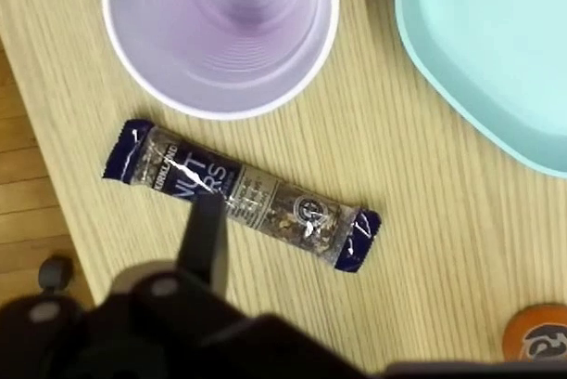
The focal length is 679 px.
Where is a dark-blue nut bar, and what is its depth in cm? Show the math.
Position in the image: (285, 213)
Edge pixels: (116, 144), (371, 246)
Span in the image = sqrt((371 - 116)^2 + (246 - 144)^2) = 275 px
True span ≈ 16.6 cm
Distance = focal length * true span / span in the image = 679 * 16.6 / 275 = 41.0 cm
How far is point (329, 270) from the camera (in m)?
0.436
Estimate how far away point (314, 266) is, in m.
0.436
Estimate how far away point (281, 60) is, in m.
0.314
